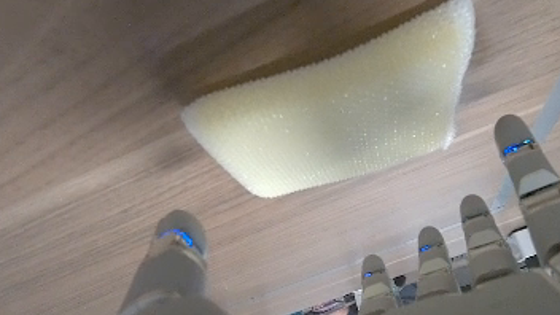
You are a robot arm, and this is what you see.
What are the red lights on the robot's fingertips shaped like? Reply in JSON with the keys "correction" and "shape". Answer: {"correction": "The lights on the fingers are blue, not red", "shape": "short bands"}
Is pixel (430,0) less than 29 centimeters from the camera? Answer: Yes.
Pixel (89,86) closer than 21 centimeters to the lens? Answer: Yes.
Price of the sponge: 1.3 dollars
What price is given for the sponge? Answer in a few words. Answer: 1.3 dollars
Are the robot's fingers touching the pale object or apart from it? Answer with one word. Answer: Apart
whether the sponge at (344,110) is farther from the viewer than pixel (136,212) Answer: No.
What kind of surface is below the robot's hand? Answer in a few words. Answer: A brown wood-grain surface
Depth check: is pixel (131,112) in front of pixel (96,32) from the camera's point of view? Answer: No.
